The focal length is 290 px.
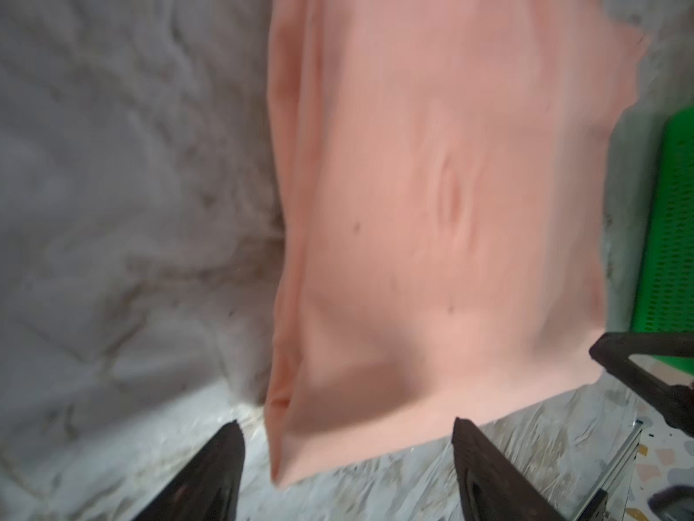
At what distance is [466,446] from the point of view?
0.257ft

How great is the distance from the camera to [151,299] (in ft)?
0.32

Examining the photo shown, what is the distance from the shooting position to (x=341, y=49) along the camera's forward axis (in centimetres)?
8.0

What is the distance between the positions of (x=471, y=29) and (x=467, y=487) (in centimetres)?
13.0

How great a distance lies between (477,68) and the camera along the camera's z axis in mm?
100

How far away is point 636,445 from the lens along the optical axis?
0.56 metres

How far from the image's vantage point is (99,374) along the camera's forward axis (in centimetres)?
9.1

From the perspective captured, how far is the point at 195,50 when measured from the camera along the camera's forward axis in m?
0.10

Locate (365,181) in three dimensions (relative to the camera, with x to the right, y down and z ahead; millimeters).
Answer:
(5, -21, 87)

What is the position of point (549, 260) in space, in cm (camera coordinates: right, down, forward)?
(9.7, 0.0, 13.8)

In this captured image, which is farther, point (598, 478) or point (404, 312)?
point (598, 478)

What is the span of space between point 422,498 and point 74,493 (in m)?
0.19

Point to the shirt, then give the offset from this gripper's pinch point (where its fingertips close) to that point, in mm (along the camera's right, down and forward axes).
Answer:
[435,203], offset (29, -72, 6)

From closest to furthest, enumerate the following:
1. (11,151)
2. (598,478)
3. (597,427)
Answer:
(11,151), (597,427), (598,478)

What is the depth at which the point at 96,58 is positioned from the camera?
0.08m

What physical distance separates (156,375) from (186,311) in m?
0.02

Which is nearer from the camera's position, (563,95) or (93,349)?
(93,349)

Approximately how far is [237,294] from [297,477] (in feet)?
0.20
